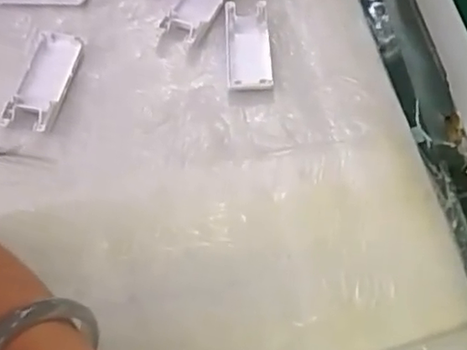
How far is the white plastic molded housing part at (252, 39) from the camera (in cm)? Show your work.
Endpoints: (259, 0), (263, 89)
True span ≈ 7.9 cm
Span in the image = √((263 - 259)² + (89 - 0)²) = 89 px
Focal length ≈ 590 px
Depth = focal length · true span / span in the image = 590 · 7.9 / 89 = 52.4 cm
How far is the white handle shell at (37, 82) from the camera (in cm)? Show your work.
Endpoints: (78, 37), (34, 130)
True span ≈ 8.5 cm
Span in the image = √((78 - 34)² + (130 - 37)²) = 103 px
Depth = focal length · true span / span in the image = 590 · 8.5 / 103 = 48.7 cm
